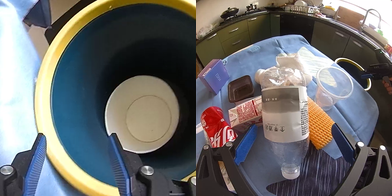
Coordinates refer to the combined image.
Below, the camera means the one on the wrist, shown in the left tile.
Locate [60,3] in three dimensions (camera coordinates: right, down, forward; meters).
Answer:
(-0.286, -0.760, 1.204)

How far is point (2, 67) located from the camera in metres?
0.171

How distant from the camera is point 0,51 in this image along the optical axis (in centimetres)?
18.0

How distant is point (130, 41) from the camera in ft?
0.727

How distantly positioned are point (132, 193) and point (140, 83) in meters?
0.232

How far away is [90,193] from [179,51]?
199mm

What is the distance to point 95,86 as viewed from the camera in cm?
26.4

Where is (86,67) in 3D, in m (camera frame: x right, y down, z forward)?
(-0.015, -0.043, 0.234)

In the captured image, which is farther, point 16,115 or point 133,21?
point 133,21

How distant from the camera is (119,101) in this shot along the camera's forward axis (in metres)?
0.294

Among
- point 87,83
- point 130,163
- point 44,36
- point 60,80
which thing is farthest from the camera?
point 44,36

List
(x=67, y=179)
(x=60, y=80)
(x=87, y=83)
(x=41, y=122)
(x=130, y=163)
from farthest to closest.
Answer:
(x=87, y=83)
(x=60, y=80)
(x=41, y=122)
(x=67, y=179)
(x=130, y=163)

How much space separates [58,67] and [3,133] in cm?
10.1

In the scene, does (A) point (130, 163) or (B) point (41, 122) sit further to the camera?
(B) point (41, 122)

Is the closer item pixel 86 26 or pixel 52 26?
pixel 86 26

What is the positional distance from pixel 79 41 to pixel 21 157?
0.159m

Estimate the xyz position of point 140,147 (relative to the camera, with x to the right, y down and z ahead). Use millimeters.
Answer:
(69, 80, 264)

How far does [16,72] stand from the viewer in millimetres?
179

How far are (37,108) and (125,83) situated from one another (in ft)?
0.550

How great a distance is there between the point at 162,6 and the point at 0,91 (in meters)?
0.200

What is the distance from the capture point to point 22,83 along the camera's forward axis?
0.182 m

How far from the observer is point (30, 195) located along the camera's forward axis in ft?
0.228

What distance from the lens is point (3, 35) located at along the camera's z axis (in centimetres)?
19.2
